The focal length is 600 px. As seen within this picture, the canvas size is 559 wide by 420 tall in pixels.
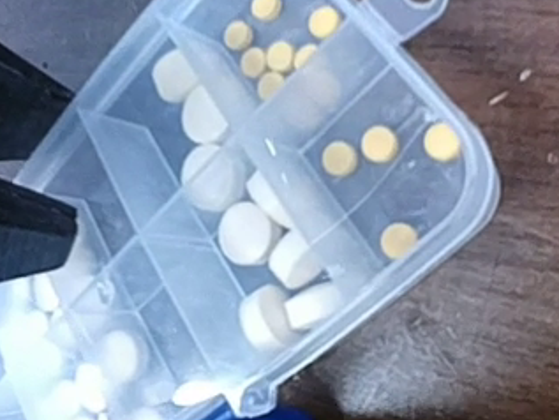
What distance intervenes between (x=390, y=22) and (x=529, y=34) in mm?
23

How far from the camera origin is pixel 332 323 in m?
0.08

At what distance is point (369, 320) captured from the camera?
0.317 feet

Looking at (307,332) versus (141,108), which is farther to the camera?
(141,108)

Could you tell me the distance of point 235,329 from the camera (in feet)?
0.32

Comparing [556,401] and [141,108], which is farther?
[141,108]

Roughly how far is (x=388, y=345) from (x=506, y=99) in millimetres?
44

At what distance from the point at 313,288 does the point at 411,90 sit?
0.03 meters

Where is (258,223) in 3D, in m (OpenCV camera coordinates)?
(-0.003, 0.002, 0.099)

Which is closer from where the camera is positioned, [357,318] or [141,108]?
[357,318]

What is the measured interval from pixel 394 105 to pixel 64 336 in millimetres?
81

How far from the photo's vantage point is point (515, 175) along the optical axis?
87mm

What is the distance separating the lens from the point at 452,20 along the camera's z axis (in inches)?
3.68

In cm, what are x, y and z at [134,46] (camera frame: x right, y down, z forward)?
(-2.7, -3.0, 10.7)

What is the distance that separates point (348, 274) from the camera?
0.281 ft

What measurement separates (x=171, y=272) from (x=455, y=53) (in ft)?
0.20

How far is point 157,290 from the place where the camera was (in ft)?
0.35

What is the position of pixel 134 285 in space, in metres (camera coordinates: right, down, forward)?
(-0.027, 0.014, 0.110)

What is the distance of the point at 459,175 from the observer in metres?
0.09

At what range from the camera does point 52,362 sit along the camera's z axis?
0.393 ft

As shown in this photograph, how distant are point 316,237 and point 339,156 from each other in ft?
0.04
